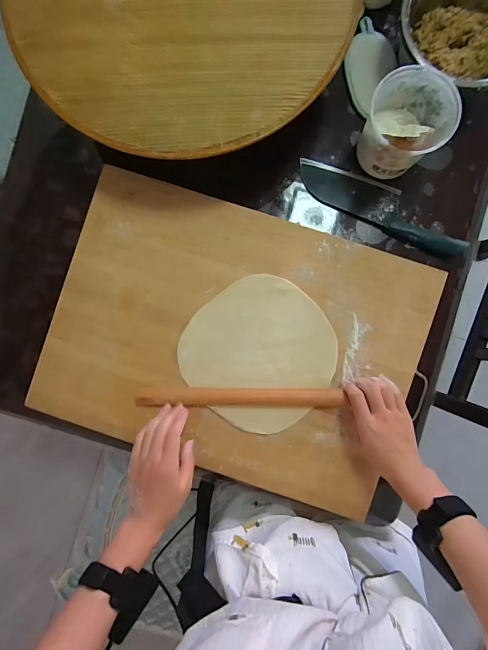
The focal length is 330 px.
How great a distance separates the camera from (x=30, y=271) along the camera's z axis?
0.551 meters

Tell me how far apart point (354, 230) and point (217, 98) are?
0.281 meters

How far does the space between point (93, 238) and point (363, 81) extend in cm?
50.7

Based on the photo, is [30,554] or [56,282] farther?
[30,554]

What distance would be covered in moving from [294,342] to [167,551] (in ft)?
2.453

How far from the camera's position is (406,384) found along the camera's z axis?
518 millimetres

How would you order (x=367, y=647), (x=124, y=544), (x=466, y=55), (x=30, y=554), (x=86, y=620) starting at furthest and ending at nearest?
(x=30, y=554) → (x=466, y=55) → (x=124, y=544) → (x=86, y=620) → (x=367, y=647)

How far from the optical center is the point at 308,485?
1.733ft

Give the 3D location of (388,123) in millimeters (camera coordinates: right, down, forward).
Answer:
(220, -306, 502)

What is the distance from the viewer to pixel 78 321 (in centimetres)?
52.5

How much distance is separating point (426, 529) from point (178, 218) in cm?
53.1

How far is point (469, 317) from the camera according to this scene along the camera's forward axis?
0.800 meters

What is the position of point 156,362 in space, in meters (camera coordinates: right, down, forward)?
(-0.138, 0.059, 0.520)

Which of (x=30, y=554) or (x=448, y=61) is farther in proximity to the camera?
(x=30, y=554)

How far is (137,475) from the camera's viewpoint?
43.2 centimetres

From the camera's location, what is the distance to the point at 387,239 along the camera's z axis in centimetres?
54.2

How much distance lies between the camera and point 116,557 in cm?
38.8

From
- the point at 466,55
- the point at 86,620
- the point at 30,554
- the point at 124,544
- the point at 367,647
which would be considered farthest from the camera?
the point at 30,554

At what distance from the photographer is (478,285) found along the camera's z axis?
80.1cm

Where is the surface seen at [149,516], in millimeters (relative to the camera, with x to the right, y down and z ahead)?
(-117, 238, 409)

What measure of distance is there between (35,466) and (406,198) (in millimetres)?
1690

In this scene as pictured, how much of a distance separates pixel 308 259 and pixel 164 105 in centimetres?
28.4

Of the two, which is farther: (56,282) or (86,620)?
(56,282)
